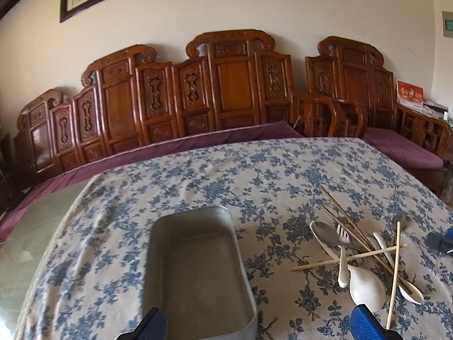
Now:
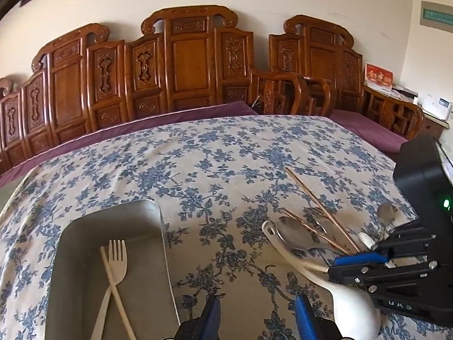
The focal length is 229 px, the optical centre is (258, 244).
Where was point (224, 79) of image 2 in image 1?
[266, 100]
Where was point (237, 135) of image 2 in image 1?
[282, 157]
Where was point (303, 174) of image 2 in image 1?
[335, 191]
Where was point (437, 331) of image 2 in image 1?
[433, 313]
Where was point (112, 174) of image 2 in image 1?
[179, 185]
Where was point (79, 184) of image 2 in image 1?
[149, 191]
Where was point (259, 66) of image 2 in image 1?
[298, 88]
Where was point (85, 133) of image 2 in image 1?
[139, 145]
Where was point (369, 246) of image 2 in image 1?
[382, 246]
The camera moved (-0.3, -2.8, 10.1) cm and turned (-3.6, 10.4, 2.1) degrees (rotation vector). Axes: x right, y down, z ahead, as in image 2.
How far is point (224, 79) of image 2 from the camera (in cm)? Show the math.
Match in image 1: (266, 100)
Lens distortion: too large to triangulate
Depth by eye ~ 98.8 cm
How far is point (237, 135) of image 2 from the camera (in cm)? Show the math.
Match in image 1: (282, 157)
Lens distortion: too large to triangulate
Depth by eye ~ 48.3 cm
